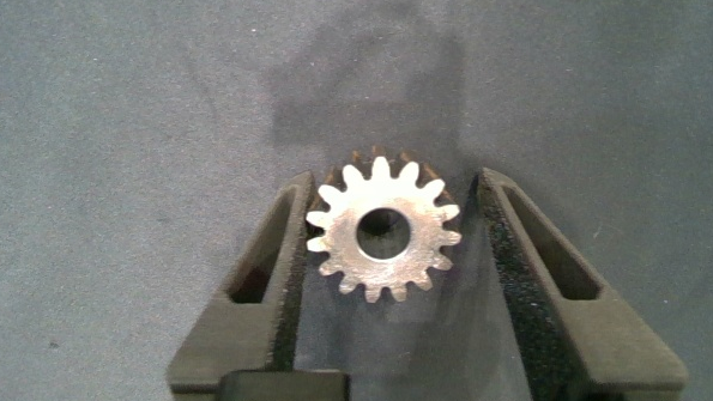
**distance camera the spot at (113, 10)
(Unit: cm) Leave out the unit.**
11.2

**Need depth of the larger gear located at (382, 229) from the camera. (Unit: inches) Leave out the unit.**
4.6

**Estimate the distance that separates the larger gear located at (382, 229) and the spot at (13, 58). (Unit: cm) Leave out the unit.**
12.2

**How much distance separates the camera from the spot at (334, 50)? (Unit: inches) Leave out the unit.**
4.5

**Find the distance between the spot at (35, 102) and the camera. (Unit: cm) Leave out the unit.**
12.0

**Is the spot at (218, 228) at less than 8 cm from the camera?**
No.

